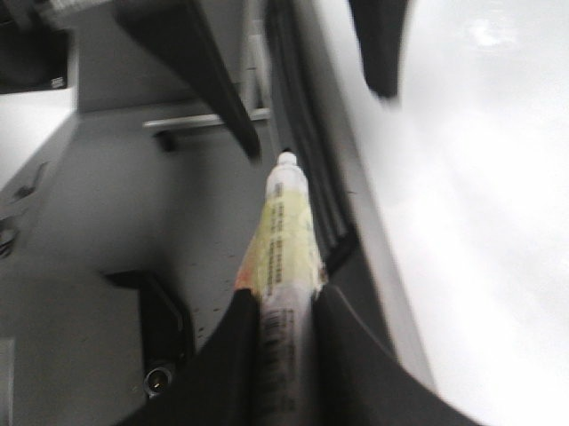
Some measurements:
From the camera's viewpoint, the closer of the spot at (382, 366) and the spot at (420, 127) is the spot at (382, 366).
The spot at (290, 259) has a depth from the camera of 4.7 in.
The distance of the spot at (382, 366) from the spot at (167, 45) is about 4.4 in.
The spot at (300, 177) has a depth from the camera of 6.2 in.
